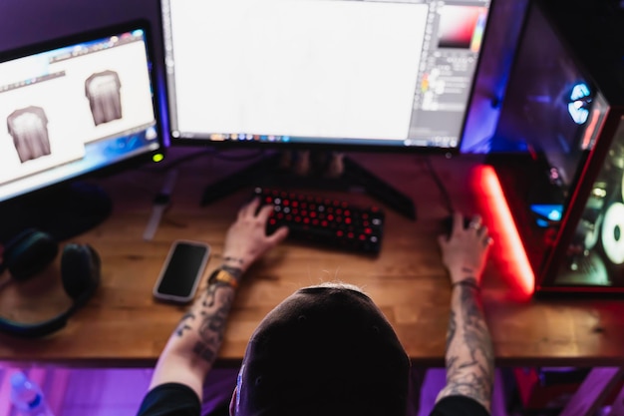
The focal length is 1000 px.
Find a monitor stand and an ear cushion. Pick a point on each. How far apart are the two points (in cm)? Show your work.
Monitor stand: at (289, 181), depth: about 222.0 cm
Ear cushion: at (80, 270), depth: about 190.5 cm
Difference across the image: about 42.9 cm
Depth difference = 222.0 - 190.5 = 31.5 cm
Distance = sqrt(difference across the image^2 + depth difference^2) = sqrt(42.9^2 + 31.5^2) = 53.2 cm
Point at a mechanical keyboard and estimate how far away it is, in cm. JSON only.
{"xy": [324, 220], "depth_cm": 209.5}
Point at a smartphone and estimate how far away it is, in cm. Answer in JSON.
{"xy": [181, 271], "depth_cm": 199.4}
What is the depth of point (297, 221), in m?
2.092
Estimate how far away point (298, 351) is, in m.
1.304
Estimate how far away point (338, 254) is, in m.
2.062
